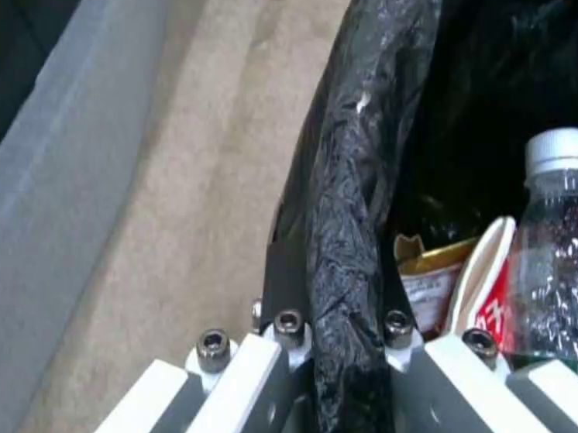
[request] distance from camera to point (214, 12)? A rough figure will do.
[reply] 78 cm
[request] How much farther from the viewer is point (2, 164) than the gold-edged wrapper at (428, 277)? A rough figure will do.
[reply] 17 cm
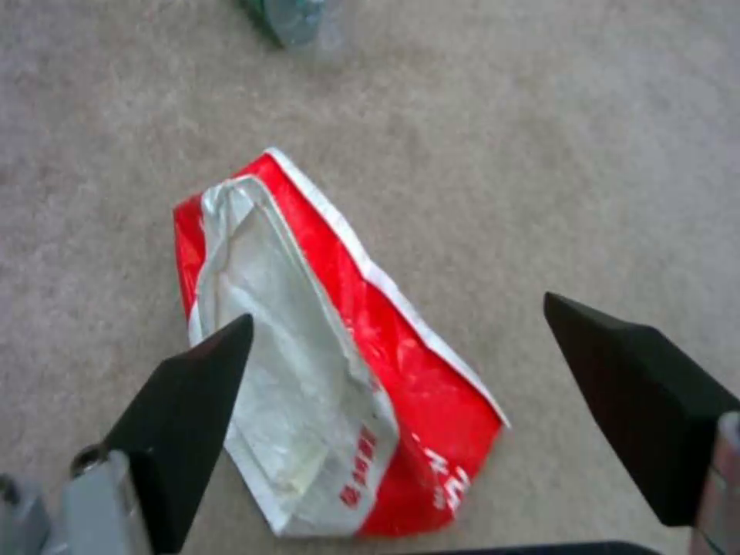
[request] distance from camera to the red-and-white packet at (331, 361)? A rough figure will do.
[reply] 14 cm
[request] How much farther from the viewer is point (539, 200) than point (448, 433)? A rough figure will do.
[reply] 9 cm
